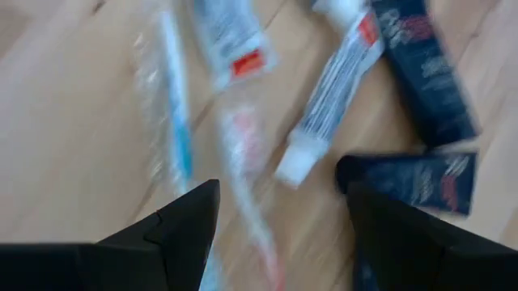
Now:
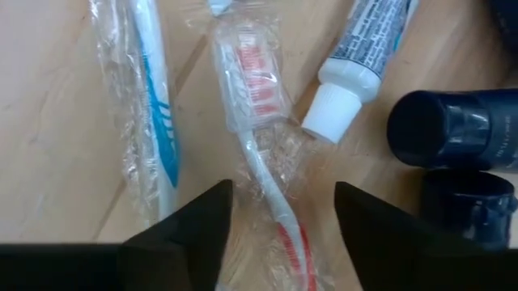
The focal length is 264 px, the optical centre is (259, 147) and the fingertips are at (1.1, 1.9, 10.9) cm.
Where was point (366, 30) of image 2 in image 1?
[320, 112]
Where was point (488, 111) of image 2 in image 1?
[391, 171]
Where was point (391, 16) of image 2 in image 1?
[336, 104]
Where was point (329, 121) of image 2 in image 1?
[294, 172]
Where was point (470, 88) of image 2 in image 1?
[390, 149]
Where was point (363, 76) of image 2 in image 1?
[316, 142]
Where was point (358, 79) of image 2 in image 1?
[314, 144]
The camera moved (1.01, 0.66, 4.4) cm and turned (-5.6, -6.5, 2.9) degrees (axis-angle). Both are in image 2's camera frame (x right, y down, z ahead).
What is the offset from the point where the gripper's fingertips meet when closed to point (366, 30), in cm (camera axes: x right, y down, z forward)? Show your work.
Match in image 1: (320, 112)
Lens distortion: small
Without the rotation = (320, 112) rotated by (5.6, 6.5, -2.9) degrees = (351, 80)
Disparity in y = 80 - 30 = 50 px
Pixels from centre = 80 - 147 = -67 px
Depth = (focal length · move down - pixels from centre · move ahead) / disparity = (264 · 0.66 - (-67) · 4.4) / 50 = (174.24 - (-294.8)) / 50 = 469.04 / 50 = 9.4 cm
Right of the camera = (x - centre x) · depth / focal length = (366 - 259) · 9.4 / 264 = 3.8 cm
Down from the camera = (y - centre y) · depth / focal length = (30 - 147) · 9.4 / 264 = -4.2 cm
From the fingertips = (right, down, depth) - fingertips = (3.8, -4.2, 9.4) - (1.1, 1.9, 10.9) = (2.7, -6.1, -1.5) cm
Would the fingertips close on that exact spot? no
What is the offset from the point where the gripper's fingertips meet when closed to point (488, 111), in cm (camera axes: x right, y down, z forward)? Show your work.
Match in image 1: (391, 171)
Lens distortion: small
Without the rotation = (391, 171) rotated by (5.6, 6.5, -2.9) degrees = (431, 138)
Disparity in x = 431 - 488 = -57 px
Pixels from centre = 431 - 259 = 172 px
Depth = (focal length · move right - pixels from centre · move ahead) / disparity = (264 · 1.01 - 172 · 4.4) / (-57) = (266.64 - 756.8) / (-57) = -490.16 / (-57) = 8.6 cm
Right of the camera = (x - centre x) · depth / focal length = (488 - 259) · 8.6 / 264 = 7.5 cm
Down from the camera = (y - centre y) · depth / focal length = (111 - 147) · 8.6 / 264 = -1.2 cm
From the fingertips = (right, down, depth) - fingertips = (7.5, -1.2, 8.6) - (1.1, 1.9, 10.9) = (6.4, -3.1, -2.3) cm
Would the fingertips close on that exact spot? no
